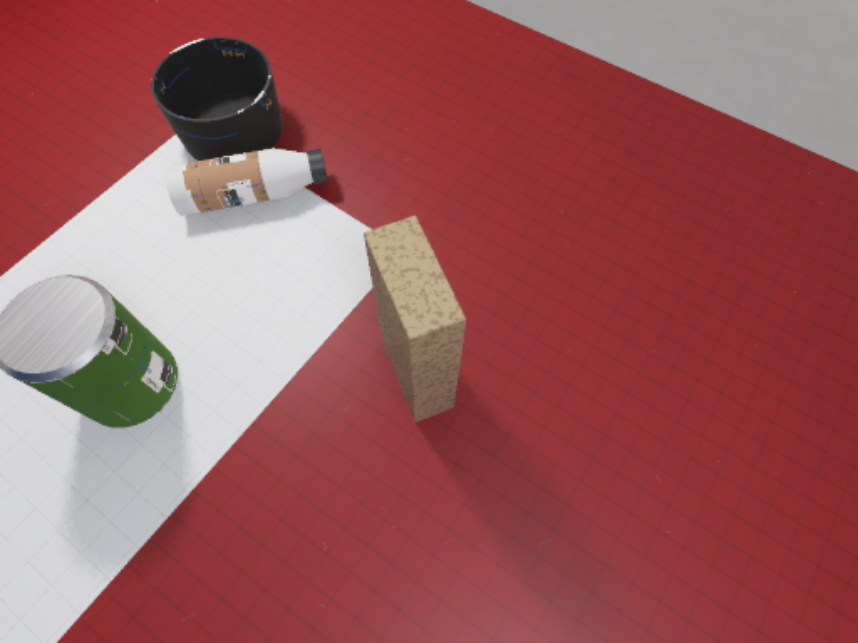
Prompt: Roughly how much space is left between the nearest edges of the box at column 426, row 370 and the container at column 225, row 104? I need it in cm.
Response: 23

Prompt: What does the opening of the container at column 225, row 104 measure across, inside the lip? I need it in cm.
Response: 10

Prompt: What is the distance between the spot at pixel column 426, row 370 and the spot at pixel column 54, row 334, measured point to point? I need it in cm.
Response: 23

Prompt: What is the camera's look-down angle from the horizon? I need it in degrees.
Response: 64

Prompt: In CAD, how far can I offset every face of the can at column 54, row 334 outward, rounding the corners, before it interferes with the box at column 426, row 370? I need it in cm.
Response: 16

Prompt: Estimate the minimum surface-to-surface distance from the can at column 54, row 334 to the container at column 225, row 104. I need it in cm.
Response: 18

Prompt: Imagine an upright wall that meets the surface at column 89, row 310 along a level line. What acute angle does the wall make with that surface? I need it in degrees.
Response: 90

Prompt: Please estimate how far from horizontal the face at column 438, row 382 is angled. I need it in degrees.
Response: 90

